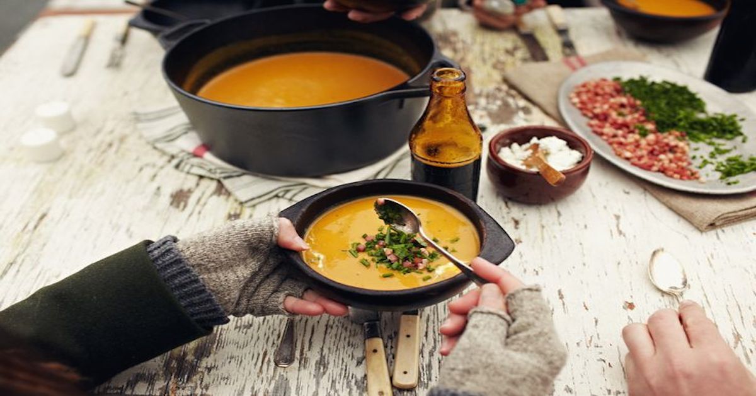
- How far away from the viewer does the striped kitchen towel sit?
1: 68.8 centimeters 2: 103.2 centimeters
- 2: 103.2 centimeters
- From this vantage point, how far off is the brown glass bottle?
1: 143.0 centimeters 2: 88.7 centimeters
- 2: 88.7 centimeters
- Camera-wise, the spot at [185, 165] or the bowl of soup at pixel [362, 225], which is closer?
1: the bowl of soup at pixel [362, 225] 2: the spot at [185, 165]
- 1: the bowl of soup at pixel [362, 225]
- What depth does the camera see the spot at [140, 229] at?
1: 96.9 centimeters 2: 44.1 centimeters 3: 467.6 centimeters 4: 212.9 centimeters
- 1: 96.9 centimeters
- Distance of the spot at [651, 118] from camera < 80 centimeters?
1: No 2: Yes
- 1: No
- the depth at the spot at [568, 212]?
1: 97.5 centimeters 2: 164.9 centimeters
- 1: 97.5 centimeters
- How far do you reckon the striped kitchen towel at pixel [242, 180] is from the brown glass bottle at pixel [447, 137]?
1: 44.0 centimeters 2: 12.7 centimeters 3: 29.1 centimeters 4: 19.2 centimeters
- 3: 29.1 centimeters
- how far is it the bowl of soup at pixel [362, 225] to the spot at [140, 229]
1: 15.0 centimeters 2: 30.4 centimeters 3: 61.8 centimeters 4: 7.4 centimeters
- 2: 30.4 centimeters
